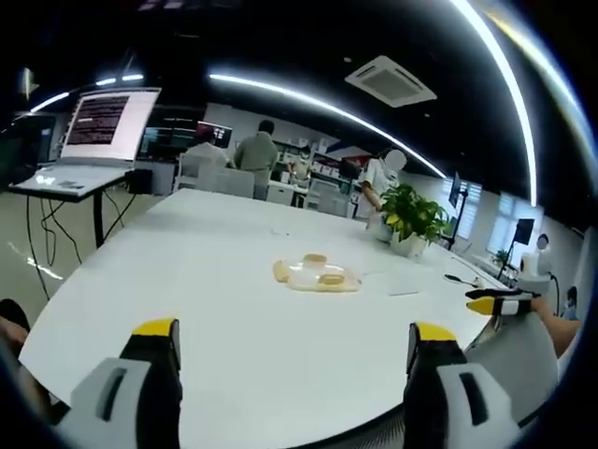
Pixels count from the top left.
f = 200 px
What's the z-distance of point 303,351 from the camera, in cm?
22.8 centimeters
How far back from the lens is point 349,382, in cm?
18.5 centimeters
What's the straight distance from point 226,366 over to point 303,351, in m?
0.103 meters
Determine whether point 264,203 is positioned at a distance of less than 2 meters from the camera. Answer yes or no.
Yes
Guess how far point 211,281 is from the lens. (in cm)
32.2 centimeters
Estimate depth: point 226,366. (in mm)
173 millimeters
